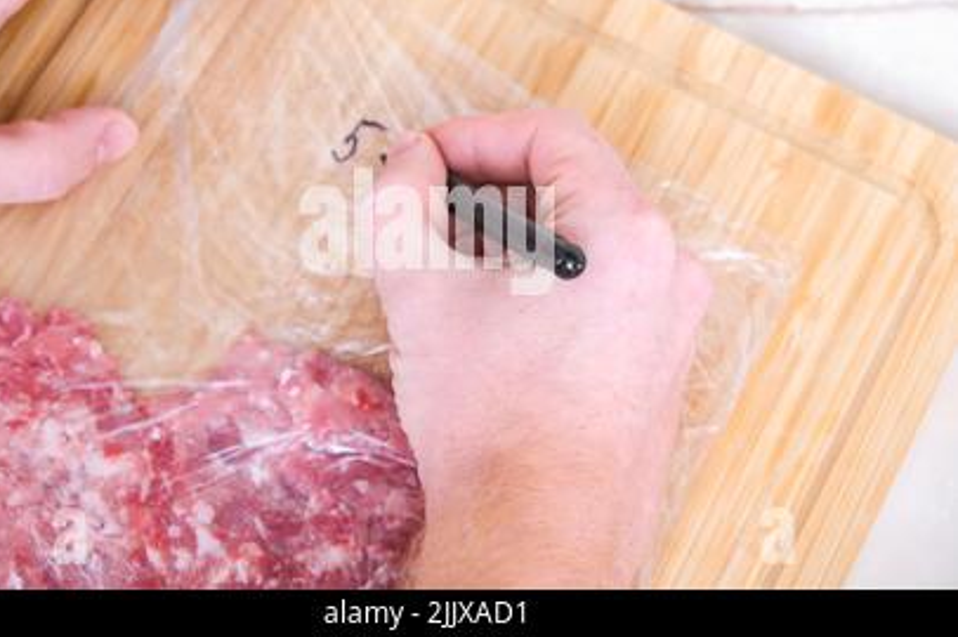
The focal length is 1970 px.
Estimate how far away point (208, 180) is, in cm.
63.8
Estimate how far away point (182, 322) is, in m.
0.628
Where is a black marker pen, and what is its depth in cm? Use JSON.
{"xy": [515, 230], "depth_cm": 56.3}
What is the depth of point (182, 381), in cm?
62.4
